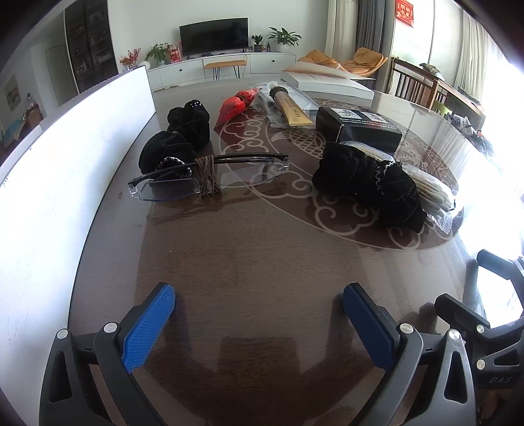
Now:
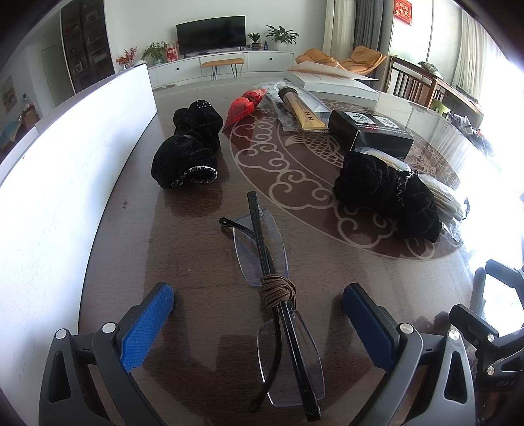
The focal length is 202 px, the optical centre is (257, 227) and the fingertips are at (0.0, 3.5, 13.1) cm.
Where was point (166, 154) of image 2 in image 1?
[149, 147]
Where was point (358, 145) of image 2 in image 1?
[343, 139]
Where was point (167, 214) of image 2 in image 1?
[161, 206]
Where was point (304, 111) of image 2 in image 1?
[292, 108]
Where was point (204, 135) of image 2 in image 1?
[189, 131]
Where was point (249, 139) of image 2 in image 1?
[238, 135]
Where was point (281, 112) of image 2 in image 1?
[271, 110]
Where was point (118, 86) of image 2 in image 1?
[117, 87]
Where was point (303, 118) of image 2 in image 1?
[291, 115]
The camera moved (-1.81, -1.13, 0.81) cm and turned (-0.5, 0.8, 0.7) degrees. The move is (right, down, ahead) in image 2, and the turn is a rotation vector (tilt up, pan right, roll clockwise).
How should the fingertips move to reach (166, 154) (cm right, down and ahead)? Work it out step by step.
Same point in image 1: (149, 147)
Lens distortion: too large to triangulate
Depth ≈ 14.1 cm
Right of the camera ≈ -7.2 cm
Down from the camera ≈ -5.8 cm
From the fingertips = (right, down, depth) - fingertips = (-7.2, -5.8, 14.1) - (0.0, 3.5, 13.1) = (-7.2, -9.3, 1.0) cm
Between the fingers? no
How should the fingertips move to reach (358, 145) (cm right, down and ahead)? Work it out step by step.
Same point in image 1: (343, 139)
Lens distortion: too large to triangulate
Depth ≈ 18.8 cm
Right of the camera ≈ 11.0 cm
Down from the camera ≈ -8.9 cm
From the fingertips = (right, down, depth) - fingertips = (11.0, -8.9, 18.8) - (0.0, 3.5, 13.1) = (11.0, -12.4, 5.7) cm
Between the fingers? no
